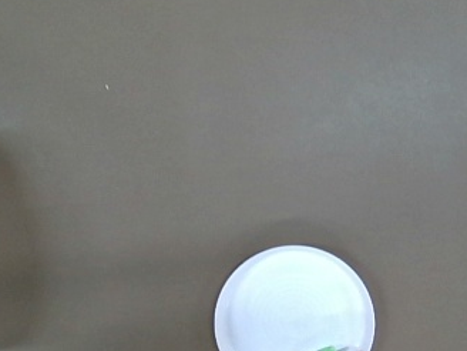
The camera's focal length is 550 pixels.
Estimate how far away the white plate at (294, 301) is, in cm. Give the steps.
Real size ≈ 18.3 cm
Opposite edges: (215, 323), (373, 323)
Size in pixels = 373 - 215 = 158 px
Distance = focal length · real size / size in pixels = 550 · 18.3 / 158 = 63.7 cm
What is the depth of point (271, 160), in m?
0.626
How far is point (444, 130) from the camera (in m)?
0.618
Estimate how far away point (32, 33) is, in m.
0.614
